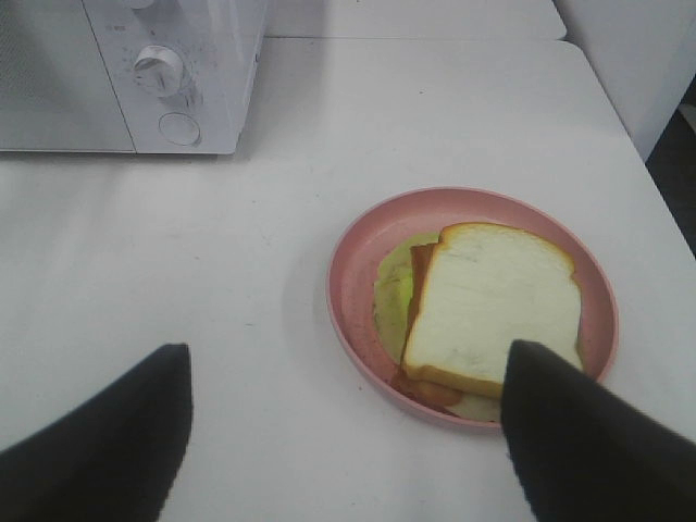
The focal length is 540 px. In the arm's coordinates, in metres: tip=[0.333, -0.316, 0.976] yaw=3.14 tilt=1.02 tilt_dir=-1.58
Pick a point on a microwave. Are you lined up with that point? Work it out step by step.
Microwave: at (144, 76)
Where the gripper would land if lowered straight down: below the picture
Gap right in the picture: about -0.152 m
Gap up in the picture: about 0.319 m
Picture right, in the arm's axes = (cos(yaw), sin(yaw)) = (cos(3.14), sin(3.14)) = (-1.000, 0.002)
Picture up, in the arm's axes = (-sin(yaw), cos(yaw)) = (-0.002, -1.000)
Move = gap right * picture right + gap up * picture up = -0.152 * (-1.000, 0.002) + 0.319 * (-0.002, -1.000) = (0.151, -0.319) m
New position = tip + move = (0.333, -0.316) + (0.151, -0.319) = (0.484, -0.635) m
Distance to move = sqrt(0.151^2 + (-0.319)^2) = 0.353 m
Lined up (within 0.02 m)? 0.353 >= 0.02, so no
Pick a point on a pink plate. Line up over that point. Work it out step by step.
Pink plate: at (407, 214)
Where the gripper would land if lowered straight down: below the picture
Gap right in the picture: about 0.063 m
Gap up in the picture: about 0.249 m
Picture right, in the arm's axes = (cos(yaw), sin(yaw)) = (cos(3.14), sin(3.14)) = (-1.000, 0.002)
Picture up, in the arm's axes = (-sin(yaw), cos(yaw)) = (-0.002, -1.000)
Move = gap right * picture right + gap up * picture up = 0.063 * (-1.000, 0.002) + 0.249 * (-0.002, -1.000) = (-0.063, -0.249) m
New position = tip + move = (0.333, -0.316) + (-0.063, -0.249) = (0.270, -0.565) m
Distance to move = sqrt((-0.063)^2 + (-0.249)^2) = 0.257 m
Lined up before the move (within 0.02 m)? 0.257 >= 0.02, so no
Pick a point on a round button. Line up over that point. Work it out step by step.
Round button: at (179, 127)
Where the gripper would land if lowered straight down: below the picture
Gap right in the picture: about -0.139 m
Gap up in the picture: about 0.331 m
Picture right, in the arm's axes = (cos(yaw), sin(yaw)) = (cos(3.14), sin(3.14)) = (-1.000, 0.002)
Picture up, in the arm's axes = (-sin(yaw), cos(yaw)) = (-0.002, -1.000)
Move = gap right * picture right + gap up * picture up = -0.139 * (-1.000, 0.002) + 0.331 * (-0.002, -1.000) = (0.138, -0.331) m
New position = tip + move = (0.333, -0.316) + (0.138, -0.331) = (0.471, -0.647) m
Distance to move = sqrt(0.138^2 + (-0.331)^2) = 0.359 m
Lined up before the move (within 0.02 m)? 0.359 >= 0.02, so no
